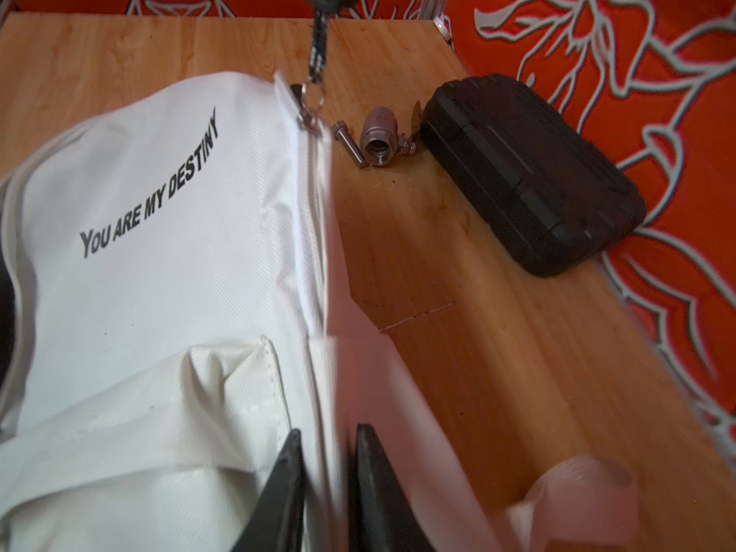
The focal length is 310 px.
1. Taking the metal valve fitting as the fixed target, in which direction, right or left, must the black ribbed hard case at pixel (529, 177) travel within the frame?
left
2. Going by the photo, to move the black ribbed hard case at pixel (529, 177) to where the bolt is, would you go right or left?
left
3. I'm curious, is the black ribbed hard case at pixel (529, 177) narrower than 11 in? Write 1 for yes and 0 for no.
1
